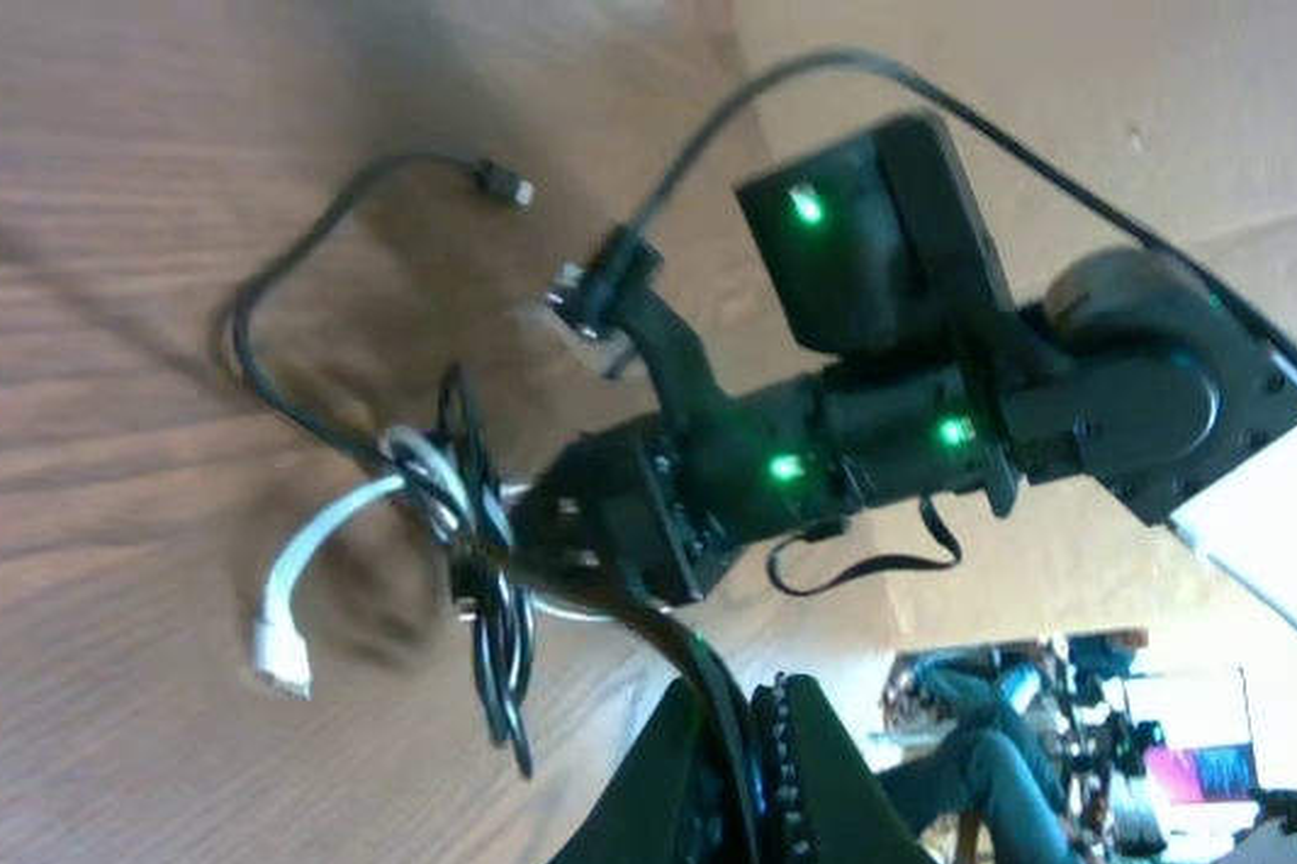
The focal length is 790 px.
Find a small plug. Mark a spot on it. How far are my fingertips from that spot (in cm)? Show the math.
Where the fingertips would meet: pixel (739, 718), depth ≈ 9.5 cm
Small plug: pixel (281, 643), depth ≈ 27.9 cm
Ahead = object depth − fingertip depth = 27.9 − 9.5 = 18.4 cm
Right of the fingertips ≈ -16.5 cm
Down from the fingertips ≈ 3.9 cm
Total distance = √(ahead² + right² + down²) = √(18.4² + (-16.5)² + 3.9²) = 25.0 cm
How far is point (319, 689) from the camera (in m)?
0.290
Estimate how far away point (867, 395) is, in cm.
26.2
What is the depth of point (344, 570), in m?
0.309
